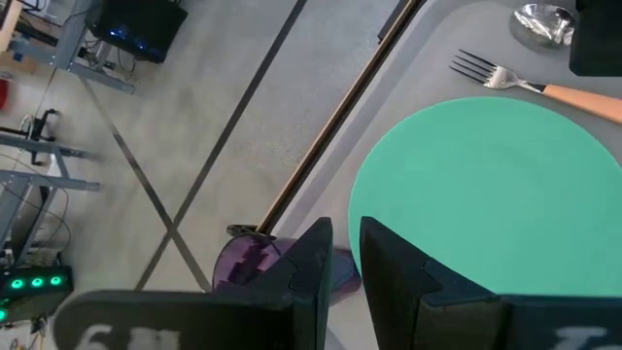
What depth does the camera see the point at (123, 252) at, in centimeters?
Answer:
It's 253.2 centimeters away.
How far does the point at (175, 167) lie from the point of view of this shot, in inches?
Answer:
The depth is 88.9 inches.
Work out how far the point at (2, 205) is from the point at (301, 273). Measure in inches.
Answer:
Around 157.2 inches, point to point.
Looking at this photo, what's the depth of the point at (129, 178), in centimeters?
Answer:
Its depth is about 264.1 centimeters.
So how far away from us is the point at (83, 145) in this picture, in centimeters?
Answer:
Maybe 334.5 centimeters.
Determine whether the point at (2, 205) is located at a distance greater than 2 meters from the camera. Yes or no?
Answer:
Yes.
